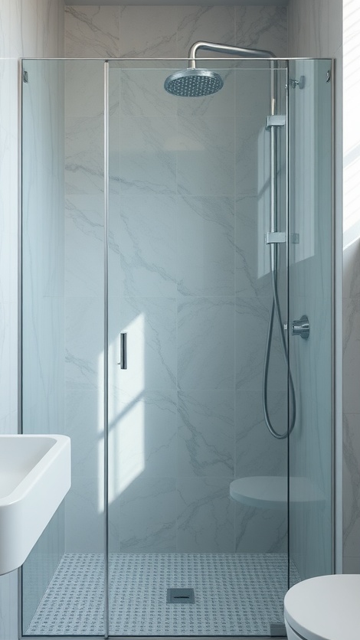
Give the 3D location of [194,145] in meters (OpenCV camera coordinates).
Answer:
(0.05, -0.64, 2.23)

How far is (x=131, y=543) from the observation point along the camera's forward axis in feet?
7.47

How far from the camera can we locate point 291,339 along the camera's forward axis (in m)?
2.29

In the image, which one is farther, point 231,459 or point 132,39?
point 132,39

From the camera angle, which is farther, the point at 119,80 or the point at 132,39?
the point at 132,39

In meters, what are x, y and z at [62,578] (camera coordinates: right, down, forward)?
(-0.45, 0.98, 2.33)

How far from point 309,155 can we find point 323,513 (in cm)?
133

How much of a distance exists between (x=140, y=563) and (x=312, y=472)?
0.72 meters

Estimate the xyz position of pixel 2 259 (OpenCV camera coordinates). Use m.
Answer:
(-0.61, -0.21, 2.07)

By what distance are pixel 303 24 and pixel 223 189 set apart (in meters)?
1.05

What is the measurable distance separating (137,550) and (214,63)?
1.86 metres

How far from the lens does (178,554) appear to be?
2280mm

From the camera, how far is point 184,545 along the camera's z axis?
2.28m

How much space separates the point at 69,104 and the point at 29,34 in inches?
15.4

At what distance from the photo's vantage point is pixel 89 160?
7.33 feet

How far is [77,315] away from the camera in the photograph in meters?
2.28

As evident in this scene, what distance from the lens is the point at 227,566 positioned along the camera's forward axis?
228 cm

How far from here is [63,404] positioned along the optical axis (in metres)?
2.29

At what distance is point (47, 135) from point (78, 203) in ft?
0.96

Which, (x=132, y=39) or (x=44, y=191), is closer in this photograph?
(x=44, y=191)

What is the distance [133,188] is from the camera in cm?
223
